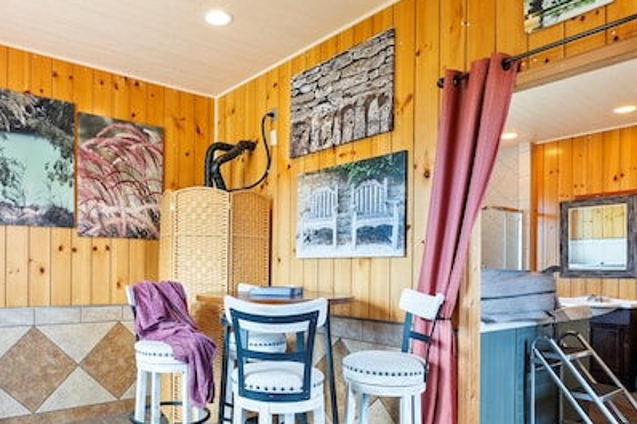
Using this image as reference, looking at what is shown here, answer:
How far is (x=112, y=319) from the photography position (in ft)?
11.5

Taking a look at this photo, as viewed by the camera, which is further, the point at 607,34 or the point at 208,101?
the point at 208,101

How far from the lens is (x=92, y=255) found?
3.44 metres

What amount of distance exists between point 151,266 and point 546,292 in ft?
9.54

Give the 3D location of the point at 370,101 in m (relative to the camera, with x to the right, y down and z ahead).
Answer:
(0.29, -0.65, 3.01)

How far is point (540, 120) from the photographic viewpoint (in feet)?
15.4

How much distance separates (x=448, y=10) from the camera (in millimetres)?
2680

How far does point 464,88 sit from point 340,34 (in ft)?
3.54

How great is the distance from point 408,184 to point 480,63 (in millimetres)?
692

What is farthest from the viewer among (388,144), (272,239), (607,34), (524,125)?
(524,125)

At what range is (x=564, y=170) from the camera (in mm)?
5425

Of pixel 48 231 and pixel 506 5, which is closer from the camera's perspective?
pixel 506 5

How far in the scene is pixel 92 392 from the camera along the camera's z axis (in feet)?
10.9

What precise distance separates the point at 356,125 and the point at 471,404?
1716 mm

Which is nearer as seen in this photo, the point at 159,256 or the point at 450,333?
the point at 450,333

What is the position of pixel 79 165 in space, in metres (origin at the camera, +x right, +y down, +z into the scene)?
(-1.83, -0.36, 3.42)

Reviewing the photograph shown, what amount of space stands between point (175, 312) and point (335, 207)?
124cm

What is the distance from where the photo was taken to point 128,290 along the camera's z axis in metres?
2.66

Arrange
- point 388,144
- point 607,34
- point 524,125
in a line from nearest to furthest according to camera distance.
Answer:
1. point 607,34
2. point 388,144
3. point 524,125

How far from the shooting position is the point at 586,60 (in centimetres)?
219

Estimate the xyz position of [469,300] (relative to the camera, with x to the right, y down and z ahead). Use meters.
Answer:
(0.72, 0.44, 2.42)

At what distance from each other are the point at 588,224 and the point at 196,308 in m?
4.08

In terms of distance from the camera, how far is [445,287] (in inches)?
94.0
